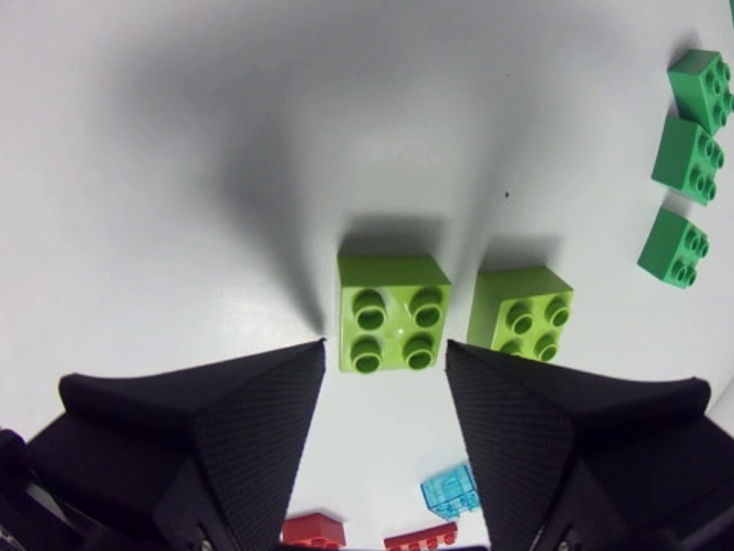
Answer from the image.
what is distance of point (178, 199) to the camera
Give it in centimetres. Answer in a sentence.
The estimated depth of point (178, 199) from the camera is 9.2 centimetres.
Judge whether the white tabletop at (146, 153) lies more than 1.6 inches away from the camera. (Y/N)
Y
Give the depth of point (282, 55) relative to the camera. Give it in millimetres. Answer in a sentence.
Seen from the camera, point (282, 55) lies at a depth of 78 millimetres.
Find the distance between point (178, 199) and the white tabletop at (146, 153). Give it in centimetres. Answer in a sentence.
The estimated distance from the white tabletop at (146, 153) to point (178, 199) is 1.8 centimetres.
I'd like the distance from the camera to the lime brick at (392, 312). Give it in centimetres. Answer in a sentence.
The estimated depth of the lime brick at (392, 312) from the camera is 9.5 centimetres.
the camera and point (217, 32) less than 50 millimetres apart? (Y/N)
N
